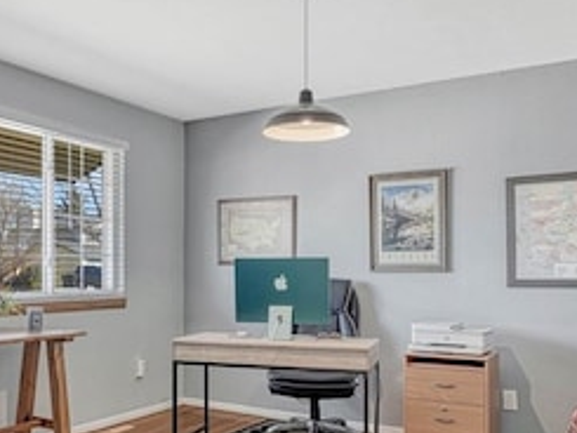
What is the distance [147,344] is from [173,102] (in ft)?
6.24

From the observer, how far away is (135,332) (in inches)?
193

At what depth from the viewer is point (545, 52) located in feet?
13.3

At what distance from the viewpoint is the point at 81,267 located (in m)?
4.59

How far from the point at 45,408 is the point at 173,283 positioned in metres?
1.62

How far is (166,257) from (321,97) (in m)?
1.79

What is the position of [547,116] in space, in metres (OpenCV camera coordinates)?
(1.58, -0.59, 4.23)

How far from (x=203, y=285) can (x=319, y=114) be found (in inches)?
103

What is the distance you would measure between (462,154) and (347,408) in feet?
6.48

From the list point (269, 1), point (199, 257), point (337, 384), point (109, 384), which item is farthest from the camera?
point (199, 257)

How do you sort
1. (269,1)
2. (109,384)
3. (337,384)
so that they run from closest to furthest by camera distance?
(269,1), (337,384), (109,384)

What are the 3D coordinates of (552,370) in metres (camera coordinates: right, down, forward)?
(1.62, 0.98, 4.04)

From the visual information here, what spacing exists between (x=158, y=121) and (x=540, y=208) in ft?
9.81

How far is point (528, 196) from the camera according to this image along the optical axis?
420cm

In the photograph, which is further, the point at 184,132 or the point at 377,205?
the point at 184,132

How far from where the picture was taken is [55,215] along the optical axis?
440 centimetres

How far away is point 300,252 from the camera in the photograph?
4955 millimetres

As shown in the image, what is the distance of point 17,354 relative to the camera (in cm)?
388

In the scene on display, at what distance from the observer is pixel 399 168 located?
4.65 meters

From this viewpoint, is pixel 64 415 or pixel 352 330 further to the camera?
pixel 352 330

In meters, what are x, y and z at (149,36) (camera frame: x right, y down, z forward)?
(-0.78, -0.97, 3.65)

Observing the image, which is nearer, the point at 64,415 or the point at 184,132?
the point at 64,415

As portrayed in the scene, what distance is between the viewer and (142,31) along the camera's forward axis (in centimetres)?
359
